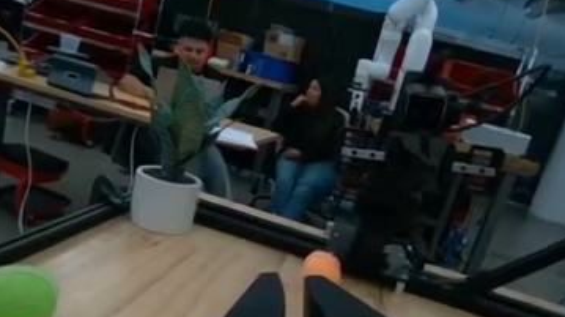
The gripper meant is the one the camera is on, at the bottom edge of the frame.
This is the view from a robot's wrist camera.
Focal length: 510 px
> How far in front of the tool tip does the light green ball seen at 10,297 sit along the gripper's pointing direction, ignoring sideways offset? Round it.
0.26 metres.
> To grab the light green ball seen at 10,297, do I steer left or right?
Left.
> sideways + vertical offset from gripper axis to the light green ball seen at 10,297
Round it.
Left by 0.20 metres, down by 0.15 metres.
